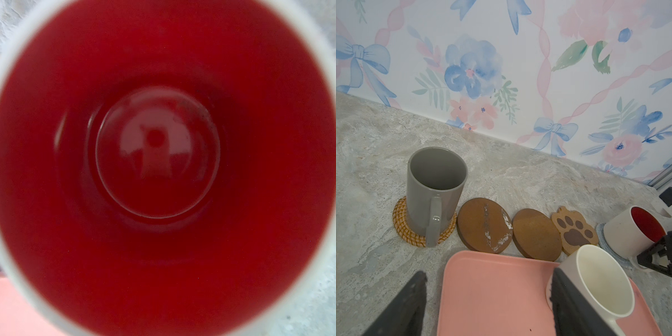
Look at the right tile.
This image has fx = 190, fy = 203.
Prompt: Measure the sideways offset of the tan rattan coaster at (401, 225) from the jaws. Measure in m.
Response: 0.13 metres to the left

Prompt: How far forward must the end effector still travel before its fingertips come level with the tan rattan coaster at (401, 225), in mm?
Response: 179 millimetres

